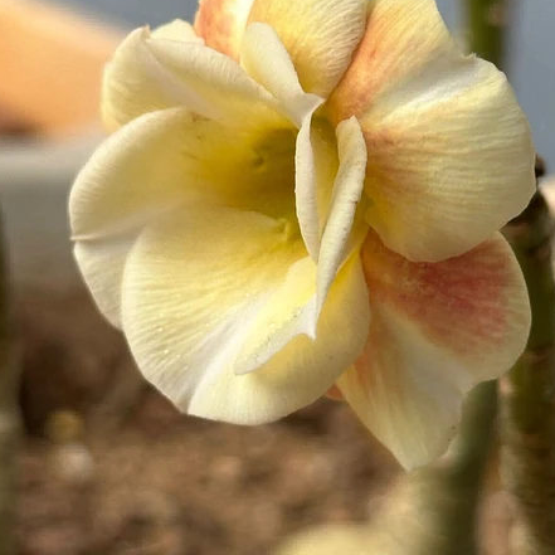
is the flower petal near (223,308) thinner than 1.6 in across
Write 1 for yes and 0 for no.
1
For this photo, is the branch near (541,412) or the flower near (308,200) closer to the camera?
The flower.
